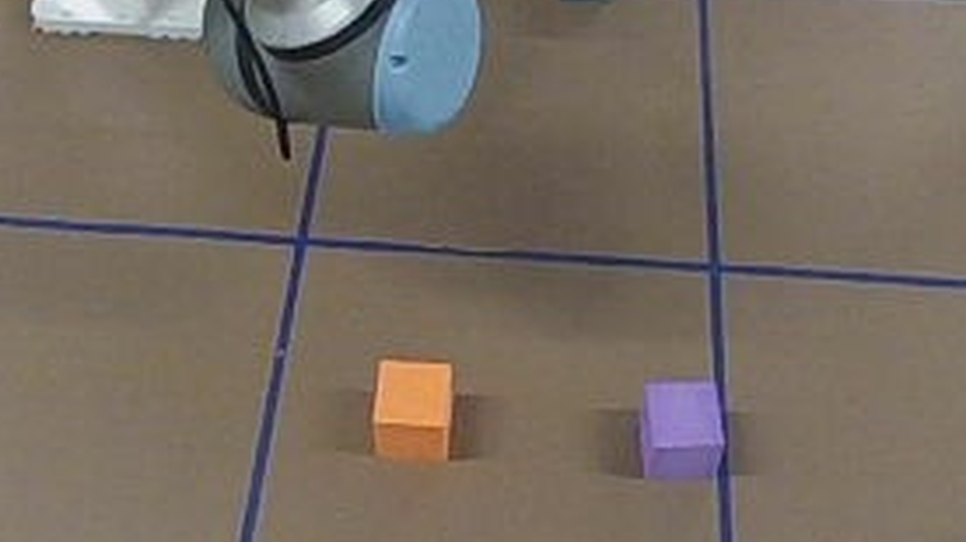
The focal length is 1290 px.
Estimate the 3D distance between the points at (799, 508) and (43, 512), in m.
0.636
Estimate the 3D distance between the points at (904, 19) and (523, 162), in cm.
47.5
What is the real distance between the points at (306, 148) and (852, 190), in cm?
55.0
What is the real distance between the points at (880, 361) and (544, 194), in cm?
35.6
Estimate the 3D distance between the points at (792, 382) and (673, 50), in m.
0.423
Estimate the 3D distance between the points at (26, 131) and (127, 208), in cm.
16.0
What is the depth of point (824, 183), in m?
1.294
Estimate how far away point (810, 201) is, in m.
1.279
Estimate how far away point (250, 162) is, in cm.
130.5
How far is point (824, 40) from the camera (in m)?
1.407
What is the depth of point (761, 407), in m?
1.147
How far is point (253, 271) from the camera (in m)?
1.228
